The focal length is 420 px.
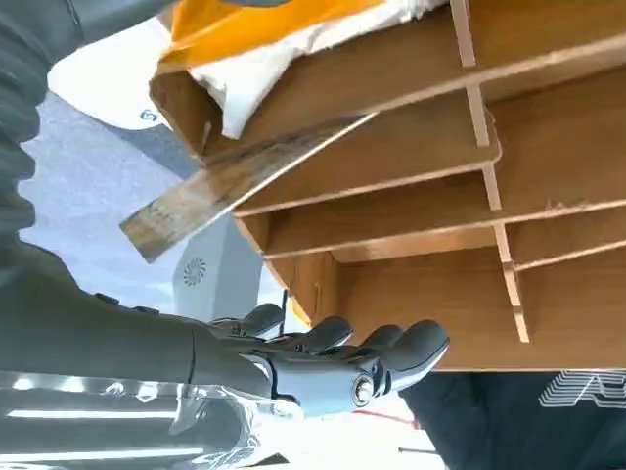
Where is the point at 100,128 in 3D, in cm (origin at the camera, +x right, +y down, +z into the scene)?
(-77.6, -38.8, 155.0)

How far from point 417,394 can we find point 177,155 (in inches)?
53.81

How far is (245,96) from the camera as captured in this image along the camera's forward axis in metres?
0.145

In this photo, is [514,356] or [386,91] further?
[514,356]

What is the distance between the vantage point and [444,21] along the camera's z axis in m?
0.125

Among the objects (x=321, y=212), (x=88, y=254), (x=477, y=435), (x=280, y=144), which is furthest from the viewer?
(x=88, y=254)

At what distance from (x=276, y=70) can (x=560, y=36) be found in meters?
0.085

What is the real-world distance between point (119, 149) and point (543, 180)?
69.47 inches

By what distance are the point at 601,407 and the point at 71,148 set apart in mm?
1849

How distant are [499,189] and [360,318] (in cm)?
11.4

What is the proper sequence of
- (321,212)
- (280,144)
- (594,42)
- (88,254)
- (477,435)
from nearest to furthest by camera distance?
1. (594,42)
2. (280,144)
3. (321,212)
4. (477,435)
5. (88,254)

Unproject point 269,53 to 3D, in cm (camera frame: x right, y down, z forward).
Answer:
(-1.4, -5.9, 13.7)

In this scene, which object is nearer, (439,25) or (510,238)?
(439,25)

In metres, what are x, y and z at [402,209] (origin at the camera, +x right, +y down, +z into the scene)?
(0.035, -0.010, 0.165)

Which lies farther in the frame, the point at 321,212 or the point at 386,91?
the point at 321,212

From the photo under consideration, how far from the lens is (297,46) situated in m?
0.137

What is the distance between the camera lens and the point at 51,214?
226.5 cm

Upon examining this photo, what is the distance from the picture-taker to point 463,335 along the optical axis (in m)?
0.205

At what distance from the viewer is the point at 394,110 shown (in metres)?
0.153

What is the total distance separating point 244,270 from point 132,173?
824 millimetres

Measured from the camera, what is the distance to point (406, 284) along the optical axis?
9.05 inches

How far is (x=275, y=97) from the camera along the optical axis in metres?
0.150

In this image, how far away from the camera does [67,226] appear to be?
2.395m
